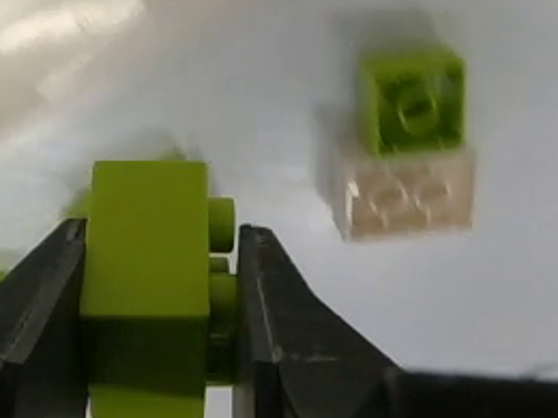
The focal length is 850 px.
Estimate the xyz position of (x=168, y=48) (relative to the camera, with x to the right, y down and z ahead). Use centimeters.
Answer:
(-3.7, -5.4, 27.9)

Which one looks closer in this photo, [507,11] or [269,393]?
[269,393]

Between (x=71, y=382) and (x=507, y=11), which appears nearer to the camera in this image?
(x=71, y=382)

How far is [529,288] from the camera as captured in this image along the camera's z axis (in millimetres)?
358

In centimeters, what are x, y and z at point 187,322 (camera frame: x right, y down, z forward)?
(-1.4, 1.7, 12.9)

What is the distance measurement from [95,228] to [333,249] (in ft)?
0.66

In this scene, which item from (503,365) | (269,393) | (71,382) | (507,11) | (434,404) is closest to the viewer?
(434,404)

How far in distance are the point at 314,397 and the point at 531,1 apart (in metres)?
0.25

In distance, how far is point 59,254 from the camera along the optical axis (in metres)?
0.12

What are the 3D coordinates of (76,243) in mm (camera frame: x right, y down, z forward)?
(-32, 5, 129)

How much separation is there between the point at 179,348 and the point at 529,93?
0.726ft

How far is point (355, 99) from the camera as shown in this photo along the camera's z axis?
0.30 metres

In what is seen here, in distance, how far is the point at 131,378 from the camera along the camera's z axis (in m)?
0.13

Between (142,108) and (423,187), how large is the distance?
10.2 centimetres

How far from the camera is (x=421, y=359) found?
14.41 inches

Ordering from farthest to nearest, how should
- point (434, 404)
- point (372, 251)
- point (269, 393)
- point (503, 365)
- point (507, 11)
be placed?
point (503, 365), point (372, 251), point (507, 11), point (269, 393), point (434, 404)

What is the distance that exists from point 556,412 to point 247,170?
27.3 centimetres

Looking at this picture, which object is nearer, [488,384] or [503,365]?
[488,384]

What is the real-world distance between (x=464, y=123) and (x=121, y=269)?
18.5 cm

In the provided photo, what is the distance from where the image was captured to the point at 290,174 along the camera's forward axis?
1.022 feet

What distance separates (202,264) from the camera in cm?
13.4

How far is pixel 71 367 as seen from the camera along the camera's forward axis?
116 mm

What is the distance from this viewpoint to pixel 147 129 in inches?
11.49
